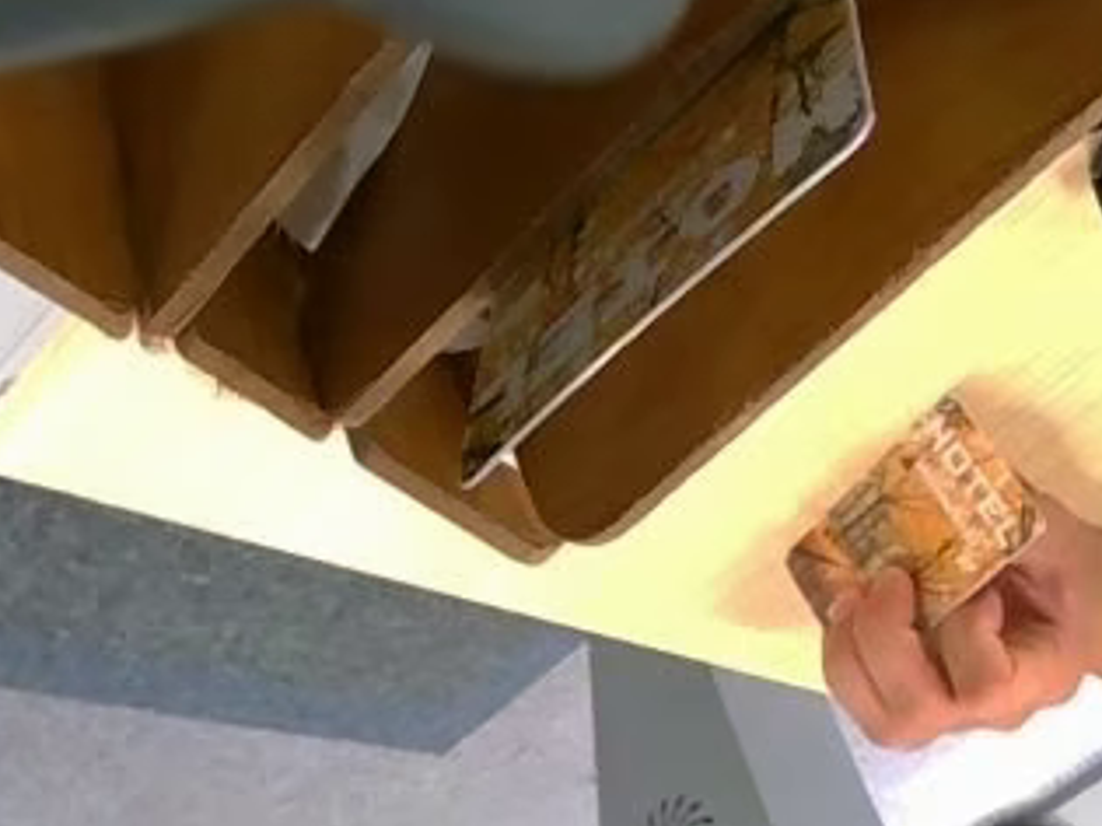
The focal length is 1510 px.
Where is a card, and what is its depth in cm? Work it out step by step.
Location: (939, 516)
Endpoints: (862, 482), (973, 594)
Apparent size = √((973 - 862)² + (594 - 482)²) = 158 px
Real size ≈ 4.8 cm
Depth = focal length × real size / apparent size = 1510 × 4.8 / 158 = 45.9 cm
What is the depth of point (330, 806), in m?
2.300
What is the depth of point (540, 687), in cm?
217.1
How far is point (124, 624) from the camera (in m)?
1.767
